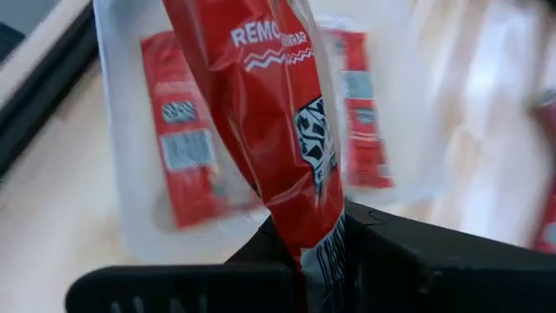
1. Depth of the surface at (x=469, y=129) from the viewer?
0.373 metres from the camera.
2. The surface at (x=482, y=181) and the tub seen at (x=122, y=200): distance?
Approximately 0.406 metres.
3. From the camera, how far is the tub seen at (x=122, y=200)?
Around 0.218 metres.
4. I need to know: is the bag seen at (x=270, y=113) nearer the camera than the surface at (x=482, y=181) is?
Yes
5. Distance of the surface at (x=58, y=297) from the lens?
About 0.189 metres from the camera.
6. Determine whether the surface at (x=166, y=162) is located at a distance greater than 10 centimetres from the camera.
Yes
